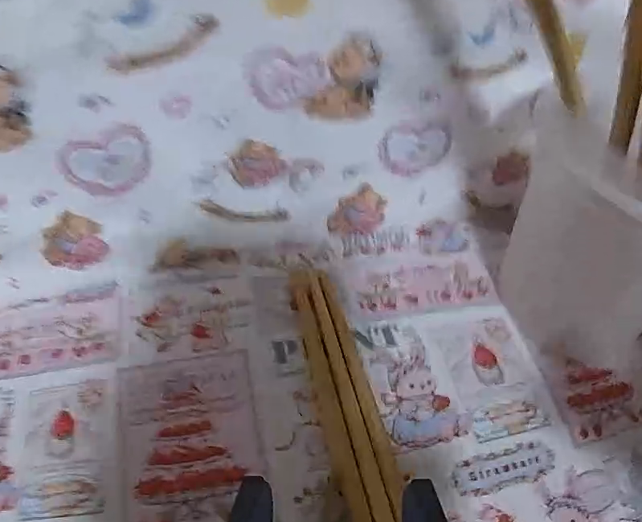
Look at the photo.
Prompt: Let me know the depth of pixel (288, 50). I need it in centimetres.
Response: 16.9 cm.

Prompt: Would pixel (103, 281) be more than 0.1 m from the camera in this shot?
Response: Yes.

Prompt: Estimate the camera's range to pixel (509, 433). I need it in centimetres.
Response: 17.5 cm.

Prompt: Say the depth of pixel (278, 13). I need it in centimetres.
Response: 15.7 cm.

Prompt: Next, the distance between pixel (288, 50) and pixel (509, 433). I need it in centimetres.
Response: 16.6 cm.

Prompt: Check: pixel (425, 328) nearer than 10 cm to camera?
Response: No.

